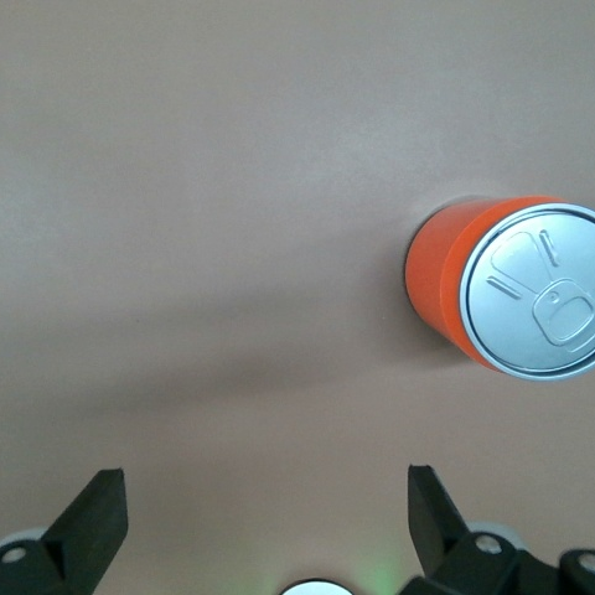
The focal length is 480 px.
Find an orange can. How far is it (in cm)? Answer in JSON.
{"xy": [526, 279], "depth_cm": 42.9}
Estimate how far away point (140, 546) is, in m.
0.71
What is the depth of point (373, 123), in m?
0.60
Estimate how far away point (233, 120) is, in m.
0.60
